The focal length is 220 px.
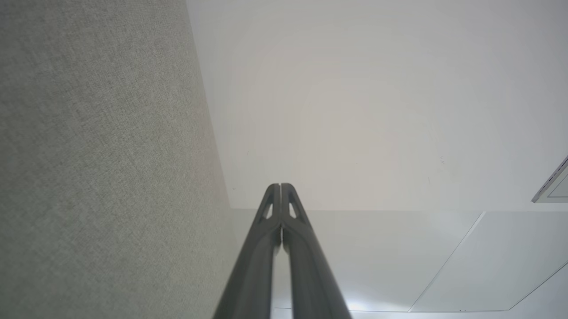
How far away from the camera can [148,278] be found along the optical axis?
198 mm

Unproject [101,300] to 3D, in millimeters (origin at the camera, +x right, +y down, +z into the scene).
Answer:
(-132, 109, 148)

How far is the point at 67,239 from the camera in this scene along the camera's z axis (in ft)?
0.404

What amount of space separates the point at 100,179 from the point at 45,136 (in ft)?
0.145

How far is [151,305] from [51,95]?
202 millimetres

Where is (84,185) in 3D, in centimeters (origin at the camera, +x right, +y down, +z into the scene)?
(-12.7, 2.2, 13.3)

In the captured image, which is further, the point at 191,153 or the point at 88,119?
the point at 191,153

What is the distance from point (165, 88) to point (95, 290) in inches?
7.22

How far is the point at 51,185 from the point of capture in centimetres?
11.3

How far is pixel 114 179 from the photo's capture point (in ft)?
0.517

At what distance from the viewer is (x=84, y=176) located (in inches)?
5.27

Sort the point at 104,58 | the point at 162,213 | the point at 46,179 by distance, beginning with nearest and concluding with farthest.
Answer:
the point at 46,179 → the point at 104,58 → the point at 162,213

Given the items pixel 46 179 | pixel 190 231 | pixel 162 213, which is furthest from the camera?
pixel 190 231

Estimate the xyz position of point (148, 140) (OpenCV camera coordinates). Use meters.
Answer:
(-0.124, -0.010, 0.197)

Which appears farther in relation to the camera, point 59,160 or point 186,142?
point 186,142

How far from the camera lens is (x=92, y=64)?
139mm

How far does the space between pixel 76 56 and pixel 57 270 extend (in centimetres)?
12.9

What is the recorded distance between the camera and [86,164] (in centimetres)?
13.5

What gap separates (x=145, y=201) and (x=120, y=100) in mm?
89

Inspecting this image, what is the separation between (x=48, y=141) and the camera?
4.42 inches

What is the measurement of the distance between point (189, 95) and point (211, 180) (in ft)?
0.475

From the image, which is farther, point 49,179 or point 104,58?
point 104,58

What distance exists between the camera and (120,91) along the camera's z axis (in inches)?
6.43
